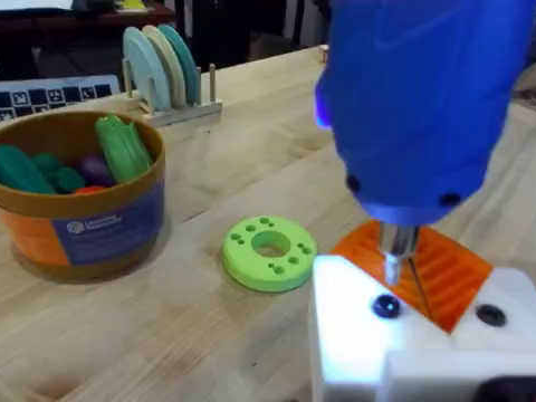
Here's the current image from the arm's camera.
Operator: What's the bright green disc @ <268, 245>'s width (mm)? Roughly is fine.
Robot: 86
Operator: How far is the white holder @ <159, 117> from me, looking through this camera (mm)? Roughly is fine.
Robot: 577
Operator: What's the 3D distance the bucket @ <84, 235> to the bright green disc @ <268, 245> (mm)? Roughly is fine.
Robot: 168
